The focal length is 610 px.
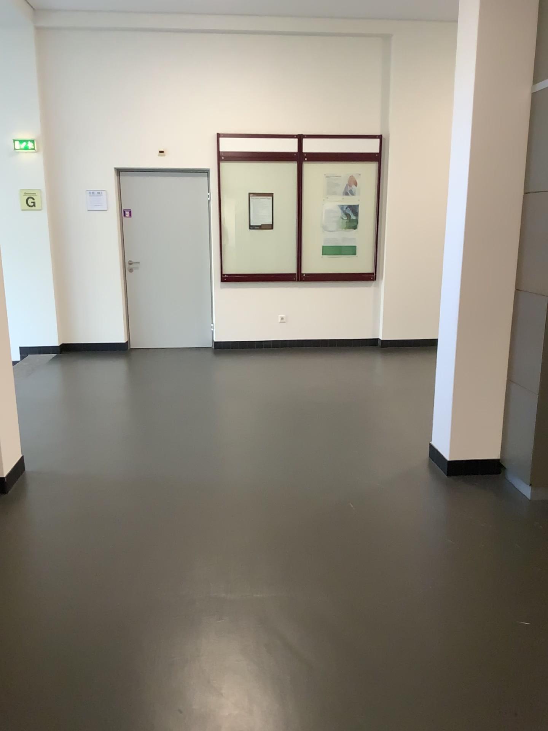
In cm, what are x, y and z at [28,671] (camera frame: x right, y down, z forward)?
(-81, 101, 201)

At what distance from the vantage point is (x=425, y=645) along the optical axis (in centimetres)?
212

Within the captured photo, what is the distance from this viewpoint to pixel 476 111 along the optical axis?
312 cm

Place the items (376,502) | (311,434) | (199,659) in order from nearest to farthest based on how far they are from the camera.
(199,659) → (376,502) → (311,434)

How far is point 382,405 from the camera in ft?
15.9

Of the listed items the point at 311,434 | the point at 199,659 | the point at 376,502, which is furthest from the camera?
the point at 311,434

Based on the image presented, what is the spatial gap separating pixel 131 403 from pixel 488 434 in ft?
9.10

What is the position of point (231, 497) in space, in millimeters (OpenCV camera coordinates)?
(-236, 715, 3260)

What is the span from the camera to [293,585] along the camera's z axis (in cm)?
248

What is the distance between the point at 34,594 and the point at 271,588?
94 centimetres

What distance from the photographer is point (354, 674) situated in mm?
1985

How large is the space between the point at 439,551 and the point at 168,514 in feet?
4.33

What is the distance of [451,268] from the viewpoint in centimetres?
332

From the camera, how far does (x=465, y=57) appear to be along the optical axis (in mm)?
3086

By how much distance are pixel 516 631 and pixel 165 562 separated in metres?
1.42

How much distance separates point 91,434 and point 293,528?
1876 millimetres

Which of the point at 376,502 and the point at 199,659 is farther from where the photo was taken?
the point at 376,502

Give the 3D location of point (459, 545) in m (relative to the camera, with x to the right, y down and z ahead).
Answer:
(0.84, 0.83, 2.78)

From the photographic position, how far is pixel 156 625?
2225 millimetres

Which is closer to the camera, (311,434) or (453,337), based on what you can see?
(453,337)

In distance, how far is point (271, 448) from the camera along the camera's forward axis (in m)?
3.96

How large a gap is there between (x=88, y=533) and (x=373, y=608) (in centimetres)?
137
